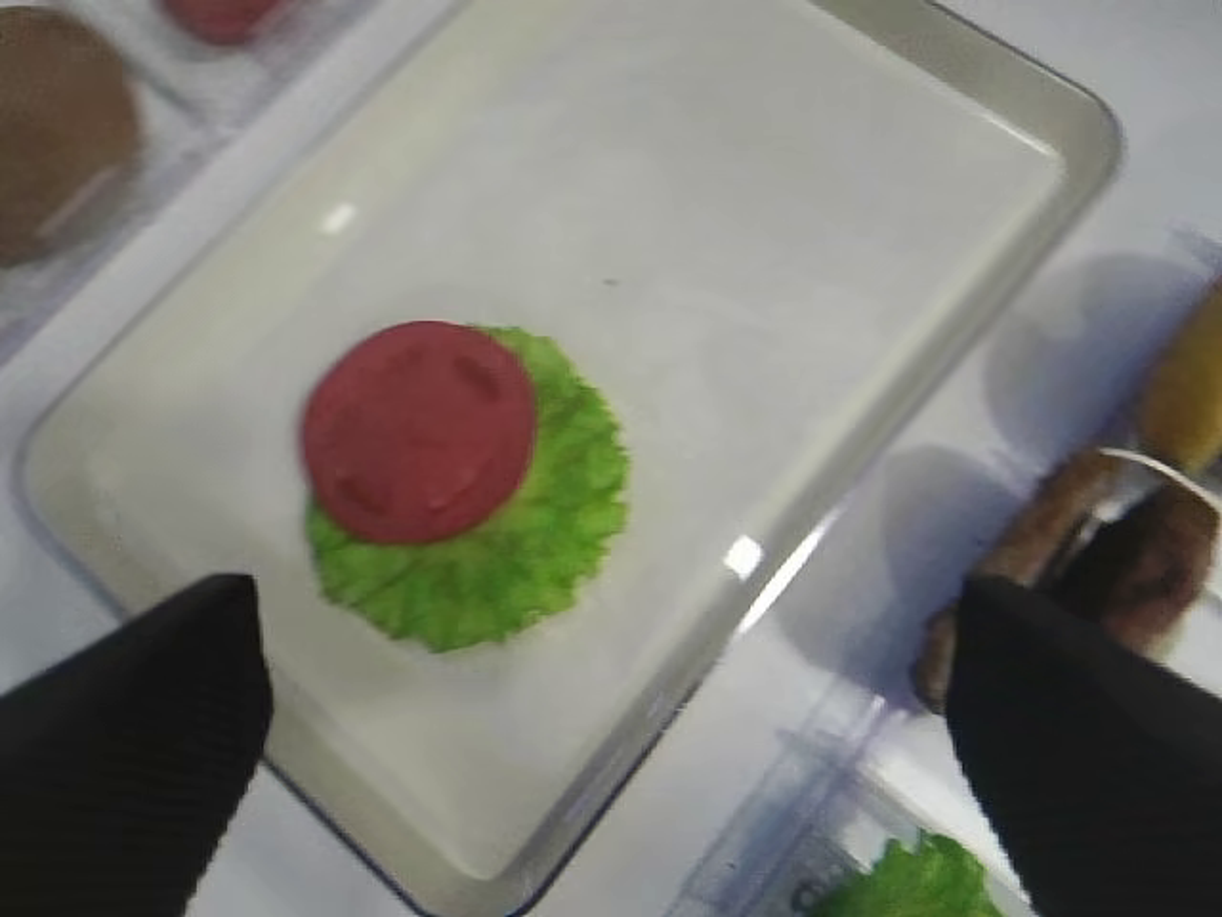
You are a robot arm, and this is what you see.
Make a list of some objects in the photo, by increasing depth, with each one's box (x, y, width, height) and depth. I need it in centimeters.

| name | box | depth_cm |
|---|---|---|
| clear plastic container | [668, 734, 365, 183] | 31.2 |
| green lettuce leaf | [306, 329, 322, 322] | 32.1 |
| red tomato slice | [302, 321, 235, 223] | 32.8 |
| brown patty | [0, 8, 139, 256] | 36.3 |
| white tray | [25, 0, 1094, 915] | 37.0 |
| clear plastic container | [0, 0, 374, 363] | 41.6 |

